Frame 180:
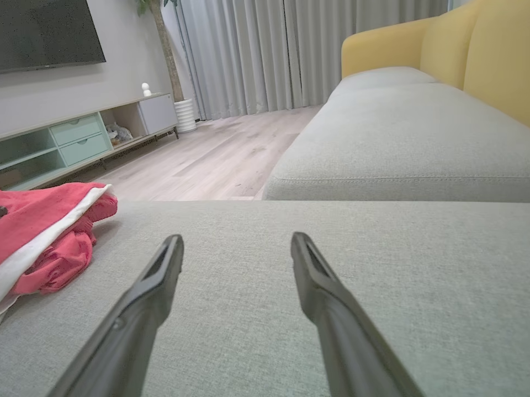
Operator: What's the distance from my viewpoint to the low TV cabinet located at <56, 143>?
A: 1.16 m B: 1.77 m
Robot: B
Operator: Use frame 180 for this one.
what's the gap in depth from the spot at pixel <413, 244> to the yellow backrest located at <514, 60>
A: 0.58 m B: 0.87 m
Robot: A
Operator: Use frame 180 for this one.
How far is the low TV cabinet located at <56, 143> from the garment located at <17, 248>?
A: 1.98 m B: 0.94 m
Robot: A
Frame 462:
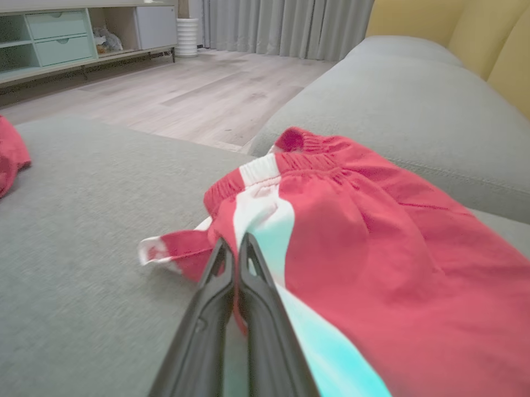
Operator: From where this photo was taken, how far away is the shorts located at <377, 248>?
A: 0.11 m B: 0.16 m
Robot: B
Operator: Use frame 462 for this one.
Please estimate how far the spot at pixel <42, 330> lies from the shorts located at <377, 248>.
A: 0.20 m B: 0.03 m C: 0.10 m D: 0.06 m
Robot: A
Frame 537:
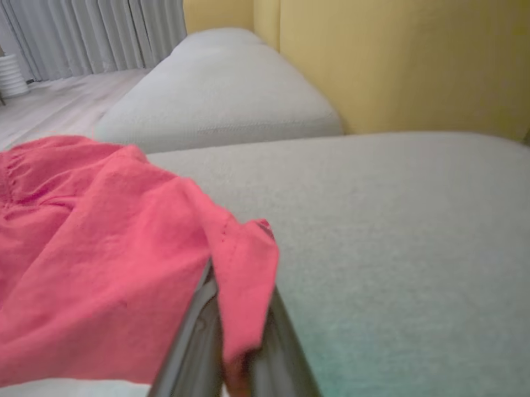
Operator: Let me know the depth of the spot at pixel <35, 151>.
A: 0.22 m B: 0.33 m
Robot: A
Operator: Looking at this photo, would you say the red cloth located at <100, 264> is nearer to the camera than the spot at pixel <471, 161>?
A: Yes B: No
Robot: A
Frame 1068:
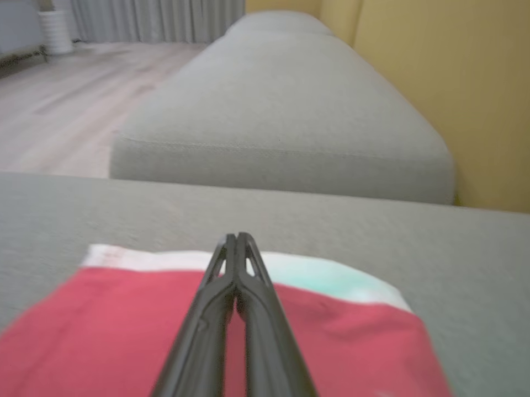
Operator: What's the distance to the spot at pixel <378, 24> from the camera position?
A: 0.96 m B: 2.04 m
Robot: A
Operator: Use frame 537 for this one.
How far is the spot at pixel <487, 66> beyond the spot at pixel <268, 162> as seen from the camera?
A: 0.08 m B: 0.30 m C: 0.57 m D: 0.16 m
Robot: D
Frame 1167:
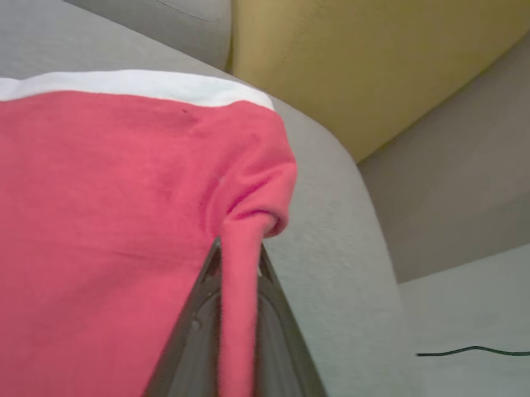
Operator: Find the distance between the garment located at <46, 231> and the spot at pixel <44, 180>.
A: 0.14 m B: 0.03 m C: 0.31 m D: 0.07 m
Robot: B
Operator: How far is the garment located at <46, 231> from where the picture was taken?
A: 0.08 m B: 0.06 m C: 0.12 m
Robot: C
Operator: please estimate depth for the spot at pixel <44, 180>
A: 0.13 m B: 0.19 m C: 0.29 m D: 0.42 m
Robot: A
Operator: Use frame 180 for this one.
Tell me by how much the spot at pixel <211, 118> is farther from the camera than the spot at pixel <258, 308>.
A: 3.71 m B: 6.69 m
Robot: A
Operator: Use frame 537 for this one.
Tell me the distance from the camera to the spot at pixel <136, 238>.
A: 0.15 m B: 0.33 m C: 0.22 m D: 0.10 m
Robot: A
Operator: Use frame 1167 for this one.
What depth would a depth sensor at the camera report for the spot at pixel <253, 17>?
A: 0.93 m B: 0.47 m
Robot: B
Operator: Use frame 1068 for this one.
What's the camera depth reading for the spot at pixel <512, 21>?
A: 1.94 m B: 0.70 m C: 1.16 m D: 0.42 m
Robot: D
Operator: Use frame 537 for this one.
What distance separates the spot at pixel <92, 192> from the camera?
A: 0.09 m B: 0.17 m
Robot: B
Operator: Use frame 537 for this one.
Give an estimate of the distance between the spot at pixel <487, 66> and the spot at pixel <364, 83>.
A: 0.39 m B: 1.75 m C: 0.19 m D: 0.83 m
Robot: C
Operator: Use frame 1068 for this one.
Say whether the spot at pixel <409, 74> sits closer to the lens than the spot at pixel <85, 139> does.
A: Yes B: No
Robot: A
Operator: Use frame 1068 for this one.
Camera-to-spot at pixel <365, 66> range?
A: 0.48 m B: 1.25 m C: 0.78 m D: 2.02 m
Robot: C
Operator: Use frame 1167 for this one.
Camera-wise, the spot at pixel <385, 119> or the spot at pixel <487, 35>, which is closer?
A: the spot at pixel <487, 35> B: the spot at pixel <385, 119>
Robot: A
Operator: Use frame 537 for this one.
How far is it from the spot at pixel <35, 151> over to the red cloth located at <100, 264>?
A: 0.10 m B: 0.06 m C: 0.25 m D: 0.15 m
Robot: D
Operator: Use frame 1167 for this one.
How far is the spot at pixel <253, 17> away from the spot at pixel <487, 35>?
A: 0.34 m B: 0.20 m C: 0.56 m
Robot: A
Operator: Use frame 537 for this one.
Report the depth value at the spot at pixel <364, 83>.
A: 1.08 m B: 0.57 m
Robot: B
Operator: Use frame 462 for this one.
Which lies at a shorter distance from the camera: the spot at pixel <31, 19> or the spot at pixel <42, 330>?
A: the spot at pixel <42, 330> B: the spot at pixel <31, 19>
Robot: A
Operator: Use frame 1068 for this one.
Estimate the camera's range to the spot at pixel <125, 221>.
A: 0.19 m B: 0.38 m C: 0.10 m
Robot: A
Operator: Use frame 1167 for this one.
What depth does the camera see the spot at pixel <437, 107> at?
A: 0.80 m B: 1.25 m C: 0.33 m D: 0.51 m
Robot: D
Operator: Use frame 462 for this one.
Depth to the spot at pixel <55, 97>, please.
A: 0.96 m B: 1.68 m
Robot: B
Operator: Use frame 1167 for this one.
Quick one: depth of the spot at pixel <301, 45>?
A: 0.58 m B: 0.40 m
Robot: B
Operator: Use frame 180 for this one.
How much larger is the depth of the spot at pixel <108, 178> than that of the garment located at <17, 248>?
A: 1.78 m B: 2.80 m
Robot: A
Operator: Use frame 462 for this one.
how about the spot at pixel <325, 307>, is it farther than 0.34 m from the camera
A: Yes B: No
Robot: B
